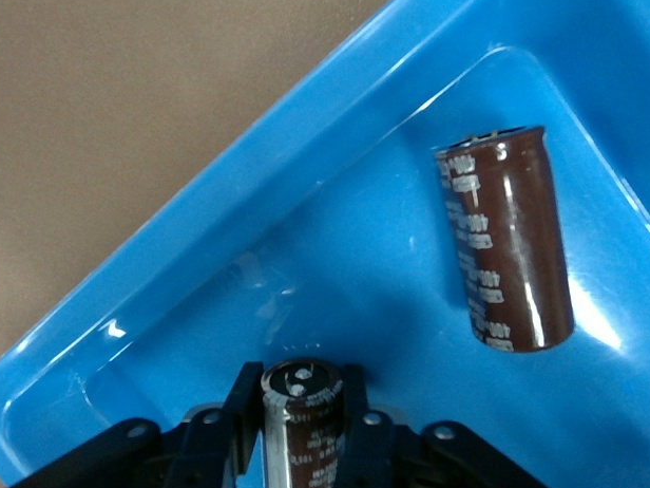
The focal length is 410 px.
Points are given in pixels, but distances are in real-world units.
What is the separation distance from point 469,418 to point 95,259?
15.6 centimetres

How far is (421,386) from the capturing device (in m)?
0.152

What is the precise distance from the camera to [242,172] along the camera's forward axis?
0.108m

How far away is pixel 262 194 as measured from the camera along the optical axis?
4.46 inches

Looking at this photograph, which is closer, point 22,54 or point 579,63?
point 579,63

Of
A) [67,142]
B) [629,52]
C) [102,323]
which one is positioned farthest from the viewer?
[67,142]

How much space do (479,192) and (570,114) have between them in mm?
45

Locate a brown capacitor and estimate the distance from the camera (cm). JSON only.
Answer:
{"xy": [303, 400], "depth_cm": 13.1}

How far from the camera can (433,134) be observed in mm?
128

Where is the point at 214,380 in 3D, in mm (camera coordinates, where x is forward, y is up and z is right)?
(162, -54, -44)

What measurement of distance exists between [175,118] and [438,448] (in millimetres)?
130

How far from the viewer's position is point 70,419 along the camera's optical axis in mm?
159

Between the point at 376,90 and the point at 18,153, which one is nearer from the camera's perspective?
the point at 376,90

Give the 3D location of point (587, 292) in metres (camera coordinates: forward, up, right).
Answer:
(0.136, -0.016, 0.089)

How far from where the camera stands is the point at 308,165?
0.382 ft

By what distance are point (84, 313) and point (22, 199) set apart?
6.4 centimetres

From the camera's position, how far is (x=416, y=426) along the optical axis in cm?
15.7

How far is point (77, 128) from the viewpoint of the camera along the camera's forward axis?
146mm
